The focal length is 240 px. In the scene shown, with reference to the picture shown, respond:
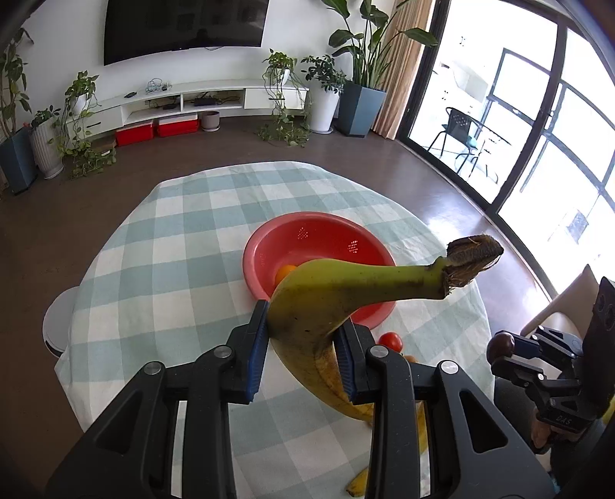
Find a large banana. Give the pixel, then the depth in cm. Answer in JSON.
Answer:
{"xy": [346, 284], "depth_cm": 8.5}

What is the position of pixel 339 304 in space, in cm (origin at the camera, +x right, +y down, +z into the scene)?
(1.5, 2.2, 8.7)

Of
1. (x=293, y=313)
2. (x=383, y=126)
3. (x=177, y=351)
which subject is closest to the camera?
(x=293, y=313)

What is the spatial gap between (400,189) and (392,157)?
57.5cm

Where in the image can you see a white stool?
[58,319]

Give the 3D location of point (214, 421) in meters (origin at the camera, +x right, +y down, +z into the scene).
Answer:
(-0.022, 0.046, 0.047)

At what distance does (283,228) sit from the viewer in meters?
0.34

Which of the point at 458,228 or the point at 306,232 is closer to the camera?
the point at 306,232

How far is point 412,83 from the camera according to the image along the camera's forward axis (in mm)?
1846

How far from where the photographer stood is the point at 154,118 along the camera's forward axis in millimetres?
1371

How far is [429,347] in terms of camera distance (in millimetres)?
288

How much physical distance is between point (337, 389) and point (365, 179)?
5.381 feet

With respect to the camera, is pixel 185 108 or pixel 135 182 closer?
pixel 135 182

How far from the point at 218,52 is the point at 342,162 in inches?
55.90

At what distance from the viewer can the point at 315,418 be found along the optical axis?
21.1cm

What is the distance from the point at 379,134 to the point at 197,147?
1.96 meters

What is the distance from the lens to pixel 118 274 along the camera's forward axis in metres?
0.28

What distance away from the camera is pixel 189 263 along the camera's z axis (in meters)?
0.32

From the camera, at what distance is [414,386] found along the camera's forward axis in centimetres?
6.3
